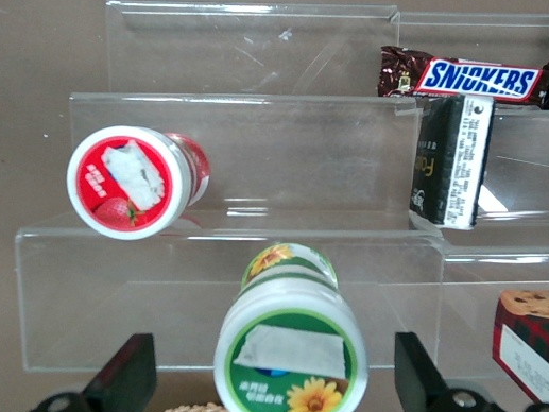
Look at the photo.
Input: Looking at this photo, what's the depth of point 501,26 in cm? Answer in JSON.
Output: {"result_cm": 34.1}
Input: So how far away from us is point 240,379 in this picture in cm? Answer in JSON.
Output: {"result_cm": 14.0}
Input: Say the depth of point 222,46. (Unit: cm) Answer in JSON.
Output: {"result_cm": 35.1}
Input: Is the distance from the camera to point 120,294 smaller than the distance from the camera to point 492,338? Answer in JSON.
Output: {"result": false}
Input: What distance separates point 527,79 from the camera in cm? Answer in JSON.
Output: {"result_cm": 30.0}
Input: Range to point 237,319 in cm? Answer in JSON.
Output: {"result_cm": 13.9}
